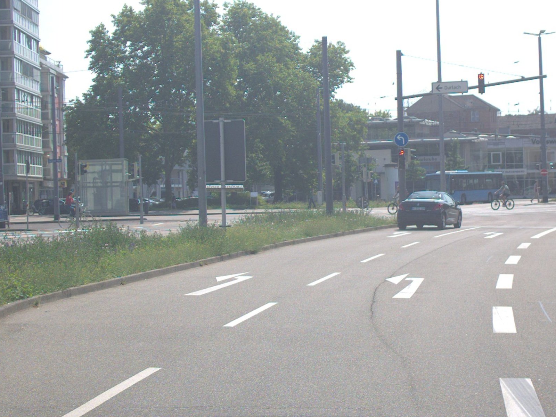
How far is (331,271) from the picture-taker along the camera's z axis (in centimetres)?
2234

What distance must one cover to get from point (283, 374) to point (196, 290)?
8320mm

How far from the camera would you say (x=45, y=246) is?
1858 centimetres

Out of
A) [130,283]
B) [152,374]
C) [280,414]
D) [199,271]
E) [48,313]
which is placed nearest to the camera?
[280,414]

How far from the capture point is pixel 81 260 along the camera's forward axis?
60.1 ft

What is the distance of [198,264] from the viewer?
2302 centimetres

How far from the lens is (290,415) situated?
823 cm

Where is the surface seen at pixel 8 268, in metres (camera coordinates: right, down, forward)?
(-3.77, 0.83, 16.66)

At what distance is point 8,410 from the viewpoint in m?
8.25

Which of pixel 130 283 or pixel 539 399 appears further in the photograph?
pixel 130 283

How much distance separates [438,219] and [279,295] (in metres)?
25.9

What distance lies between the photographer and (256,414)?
26.9 ft

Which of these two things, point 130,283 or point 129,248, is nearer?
point 130,283

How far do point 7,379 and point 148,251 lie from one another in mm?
12988

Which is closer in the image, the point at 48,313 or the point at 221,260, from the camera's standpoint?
the point at 48,313

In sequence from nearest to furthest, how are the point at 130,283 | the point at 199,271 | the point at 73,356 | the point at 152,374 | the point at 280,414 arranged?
the point at 280,414 → the point at 152,374 → the point at 73,356 → the point at 130,283 → the point at 199,271

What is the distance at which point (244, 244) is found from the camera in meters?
26.5

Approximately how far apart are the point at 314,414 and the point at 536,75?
42717 mm

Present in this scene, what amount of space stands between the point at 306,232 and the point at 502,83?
59.3 ft

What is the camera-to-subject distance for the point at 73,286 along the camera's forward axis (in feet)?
55.8

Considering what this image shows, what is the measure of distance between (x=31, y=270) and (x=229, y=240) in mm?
9544

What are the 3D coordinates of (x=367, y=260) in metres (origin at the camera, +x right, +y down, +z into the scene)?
(1.89, 1.10, 25.33)

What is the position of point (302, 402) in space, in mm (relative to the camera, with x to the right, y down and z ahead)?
(178, 1396, 8631)
